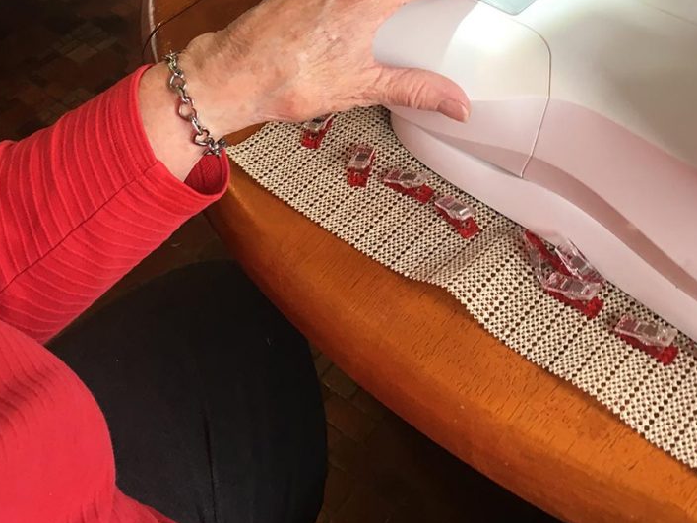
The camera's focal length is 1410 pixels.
In this picture, how far from the camera is the silver chain bracelet @ (x=191, y=107)?
A: 44in
B: 31in
B: 31in

